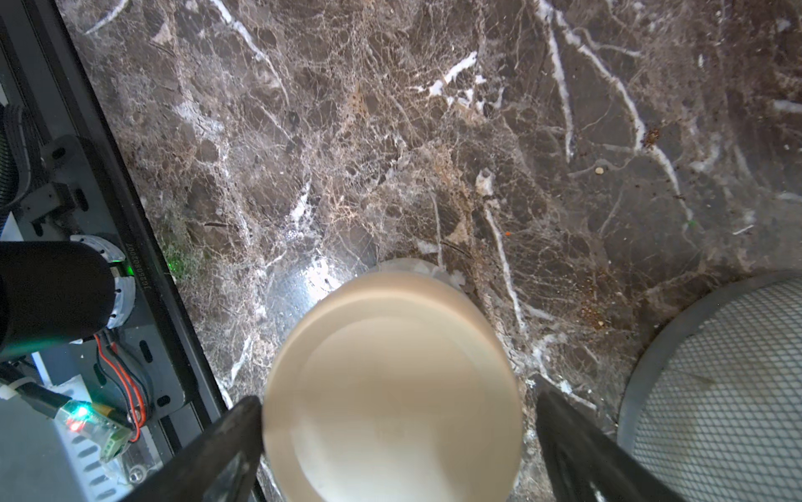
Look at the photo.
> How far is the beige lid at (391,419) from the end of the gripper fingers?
1.3 cm
